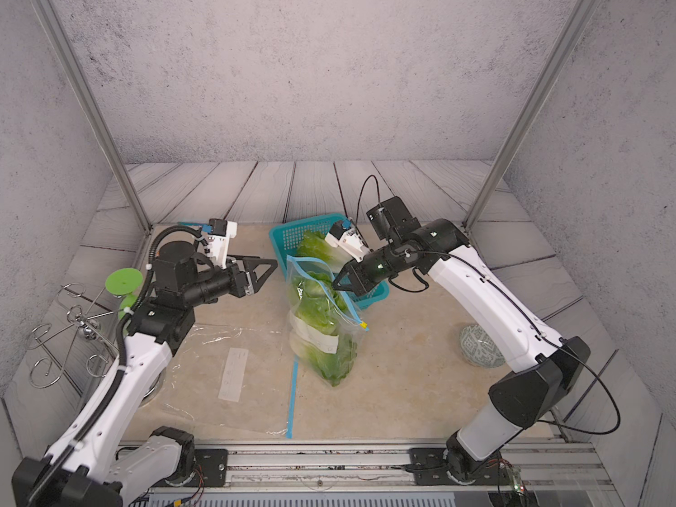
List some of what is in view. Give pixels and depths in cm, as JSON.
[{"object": "metal wire cup rack", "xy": [83, 319], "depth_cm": 64.8}]
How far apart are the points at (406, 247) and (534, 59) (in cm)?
71.4
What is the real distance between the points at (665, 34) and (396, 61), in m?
0.48
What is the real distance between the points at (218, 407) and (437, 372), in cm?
56.6
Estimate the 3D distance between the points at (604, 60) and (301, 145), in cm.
71.5
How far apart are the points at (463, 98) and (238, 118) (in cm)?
62.5
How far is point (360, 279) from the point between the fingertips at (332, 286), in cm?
10.7
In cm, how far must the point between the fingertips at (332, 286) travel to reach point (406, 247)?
23.5
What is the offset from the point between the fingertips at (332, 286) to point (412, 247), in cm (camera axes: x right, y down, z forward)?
9.6, -8.3, -21.1
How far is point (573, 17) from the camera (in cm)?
77.5
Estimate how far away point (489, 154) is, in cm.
105.9
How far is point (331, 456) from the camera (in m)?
0.77
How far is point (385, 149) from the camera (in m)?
1.05
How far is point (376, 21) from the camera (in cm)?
79.6
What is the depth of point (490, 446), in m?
0.58
